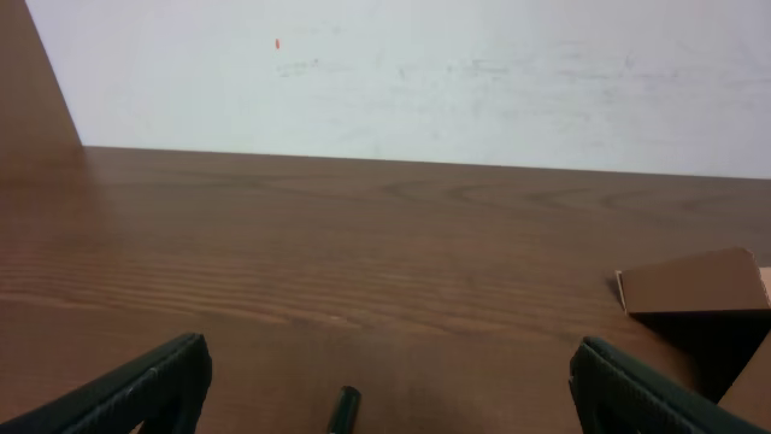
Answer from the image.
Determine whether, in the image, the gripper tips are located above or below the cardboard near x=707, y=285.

In the image, the gripper tips are below the cardboard near x=707, y=285.

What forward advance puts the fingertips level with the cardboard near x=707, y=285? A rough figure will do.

That'd be 14 cm.

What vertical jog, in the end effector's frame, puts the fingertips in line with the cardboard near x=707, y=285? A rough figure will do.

Shift 8 cm down.

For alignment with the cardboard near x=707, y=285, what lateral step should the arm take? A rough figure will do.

About 21 cm to the right, I think.

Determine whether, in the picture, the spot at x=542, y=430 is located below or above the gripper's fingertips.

The spot at x=542, y=430 appears below the gripper's fingertips in the picture.

